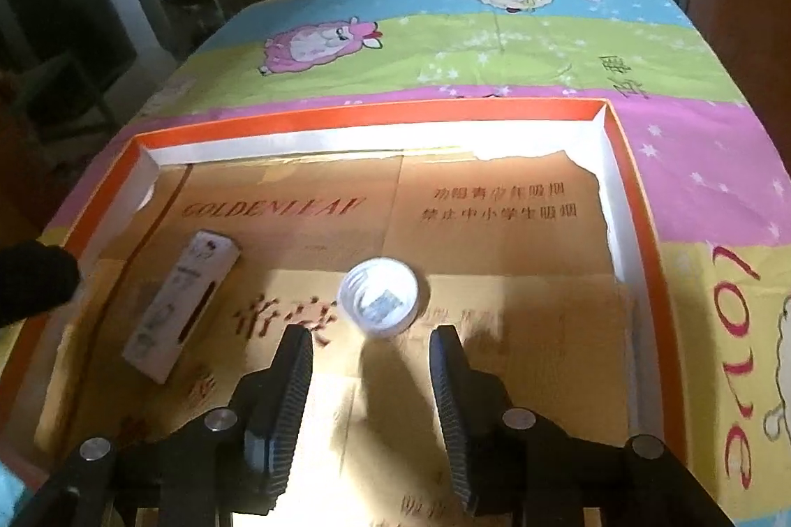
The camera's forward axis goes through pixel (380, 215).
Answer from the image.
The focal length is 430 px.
Q1. Where would the jar be in the camera's coordinate system (x right, y down, z forward)? Give x, y, z in cm.
A1. 0.2, 2.7, 16.4

